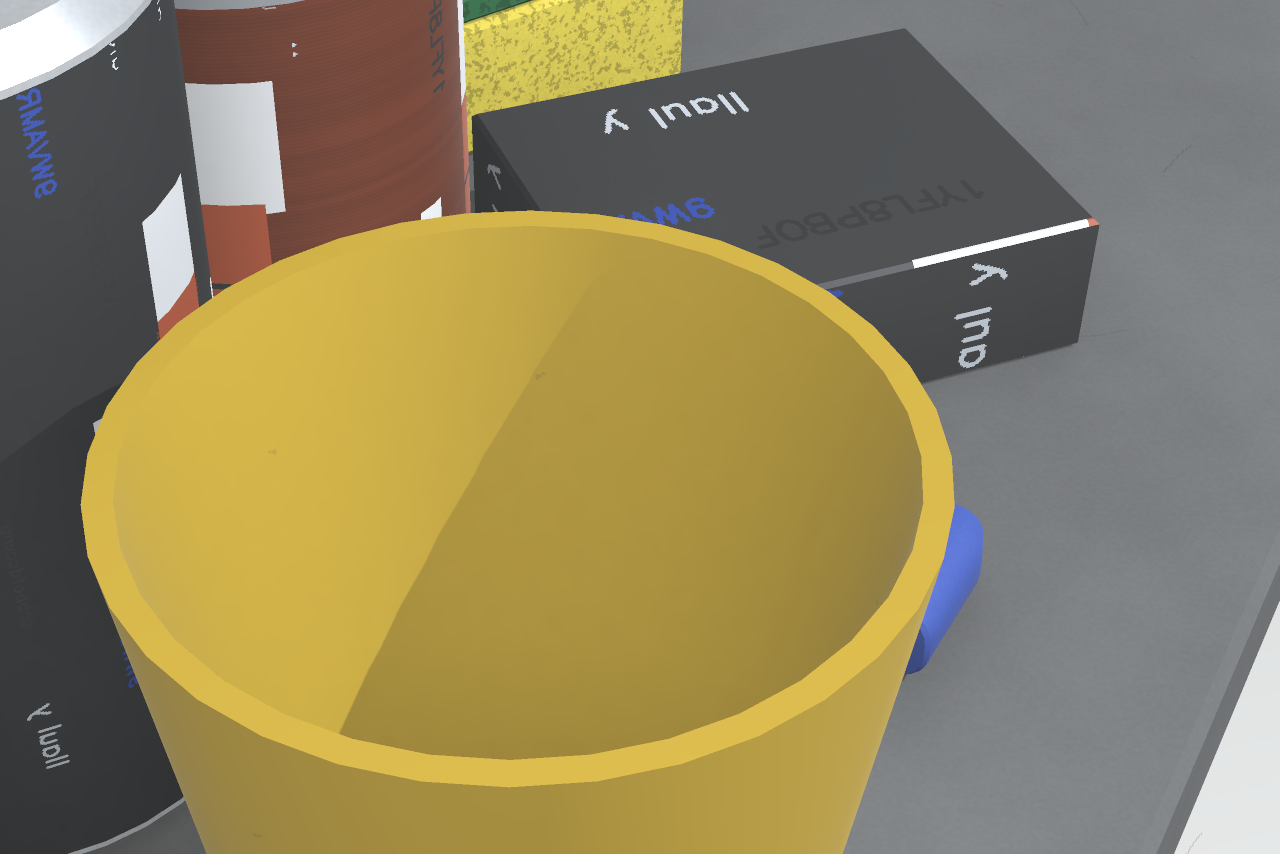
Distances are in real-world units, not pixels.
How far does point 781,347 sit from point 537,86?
19.8 cm

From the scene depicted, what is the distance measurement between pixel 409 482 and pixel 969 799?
0.098m

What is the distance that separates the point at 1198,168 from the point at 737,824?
267 mm

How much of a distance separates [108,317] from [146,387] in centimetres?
2.7

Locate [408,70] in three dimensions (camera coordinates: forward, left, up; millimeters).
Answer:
(323, 34, 52)

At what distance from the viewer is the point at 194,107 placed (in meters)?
0.311

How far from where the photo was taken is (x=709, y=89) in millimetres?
397

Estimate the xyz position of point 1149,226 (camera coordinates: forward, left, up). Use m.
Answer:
(0.413, -0.096, 0.038)

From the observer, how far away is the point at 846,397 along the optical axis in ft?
0.766

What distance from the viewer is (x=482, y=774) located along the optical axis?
18.4cm

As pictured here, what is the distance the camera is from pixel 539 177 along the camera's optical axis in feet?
1.228

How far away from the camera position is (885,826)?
30.1cm

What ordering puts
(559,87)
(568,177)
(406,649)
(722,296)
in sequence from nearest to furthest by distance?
(722,296)
(406,649)
(568,177)
(559,87)

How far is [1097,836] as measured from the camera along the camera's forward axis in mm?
301

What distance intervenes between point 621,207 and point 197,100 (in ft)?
0.273

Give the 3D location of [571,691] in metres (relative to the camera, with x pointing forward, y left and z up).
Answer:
(0.280, 0.009, -0.034)

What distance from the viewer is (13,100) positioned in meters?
0.222

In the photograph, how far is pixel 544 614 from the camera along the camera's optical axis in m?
0.274

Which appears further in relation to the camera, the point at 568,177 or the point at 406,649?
the point at 568,177

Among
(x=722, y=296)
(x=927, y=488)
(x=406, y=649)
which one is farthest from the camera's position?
(x=406, y=649)

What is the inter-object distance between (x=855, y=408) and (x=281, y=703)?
3.04 inches

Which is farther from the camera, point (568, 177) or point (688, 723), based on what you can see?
point (568, 177)

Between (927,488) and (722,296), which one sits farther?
(722,296)
